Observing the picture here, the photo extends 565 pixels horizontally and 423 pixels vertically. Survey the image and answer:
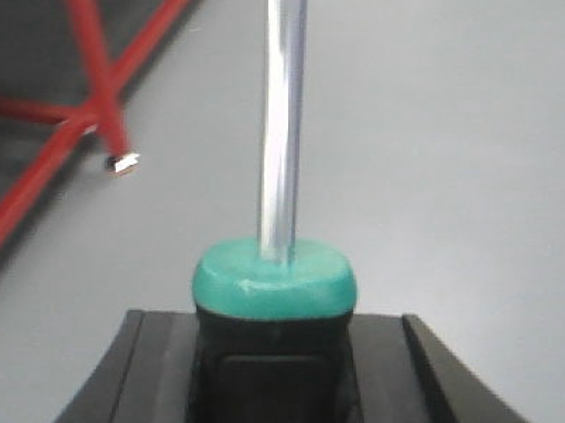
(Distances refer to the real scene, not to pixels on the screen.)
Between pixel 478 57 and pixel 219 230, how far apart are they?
96.6 cm

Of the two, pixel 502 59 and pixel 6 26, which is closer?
pixel 502 59

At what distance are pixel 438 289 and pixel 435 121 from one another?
1.822 feet

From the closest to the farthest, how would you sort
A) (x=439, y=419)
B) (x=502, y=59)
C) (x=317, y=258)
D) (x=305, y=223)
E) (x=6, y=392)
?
(x=439, y=419)
(x=317, y=258)
(x=6, y=392)
(x=305, y=223)
(x=502, y=59)

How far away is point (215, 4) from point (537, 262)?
1.388 m

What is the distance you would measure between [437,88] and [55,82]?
113.1 centimetres

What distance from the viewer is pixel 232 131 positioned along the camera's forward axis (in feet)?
6.145

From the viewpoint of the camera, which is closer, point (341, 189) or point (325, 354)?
point (325, 354)

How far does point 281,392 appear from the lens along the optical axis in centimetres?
10.3

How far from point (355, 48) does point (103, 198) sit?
0.893 metres

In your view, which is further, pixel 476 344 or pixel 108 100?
pixel 108 100

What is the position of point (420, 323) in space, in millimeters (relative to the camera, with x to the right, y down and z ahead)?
(22, 18, 112)

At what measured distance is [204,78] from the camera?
6.742 ft

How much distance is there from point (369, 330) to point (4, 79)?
7.310 ft

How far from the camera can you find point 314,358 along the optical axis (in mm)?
102

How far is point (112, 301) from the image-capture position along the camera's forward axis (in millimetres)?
1507

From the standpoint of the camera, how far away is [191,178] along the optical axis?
5.765ft

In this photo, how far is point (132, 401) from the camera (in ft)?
0.302

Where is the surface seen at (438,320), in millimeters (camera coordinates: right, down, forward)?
(313, 219, 1423)

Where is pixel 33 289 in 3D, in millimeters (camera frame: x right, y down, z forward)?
(-545, 171, 1544)

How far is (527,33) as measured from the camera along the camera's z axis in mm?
2112

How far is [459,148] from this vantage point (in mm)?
1772

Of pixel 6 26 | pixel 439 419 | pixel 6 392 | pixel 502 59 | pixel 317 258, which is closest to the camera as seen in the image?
pixel 439 419
